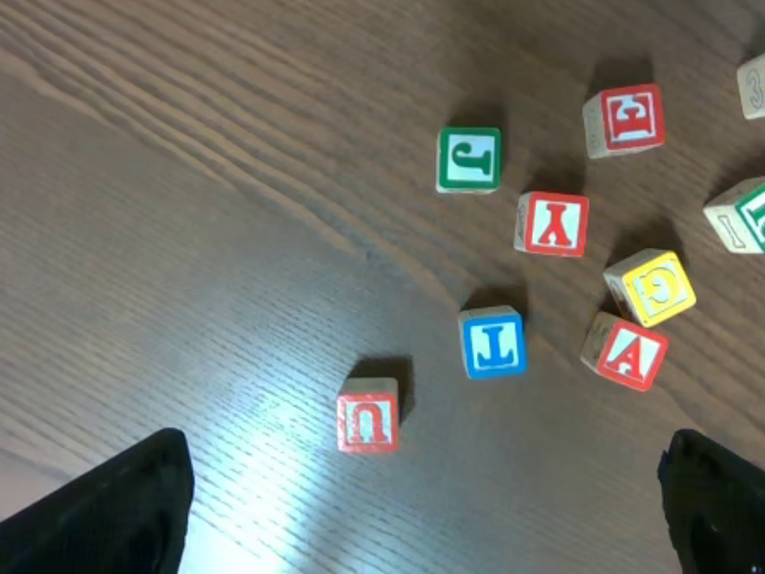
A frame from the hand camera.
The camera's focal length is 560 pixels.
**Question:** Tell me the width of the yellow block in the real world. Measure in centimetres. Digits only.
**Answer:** 3.1

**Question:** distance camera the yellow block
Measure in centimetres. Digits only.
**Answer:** 28.1

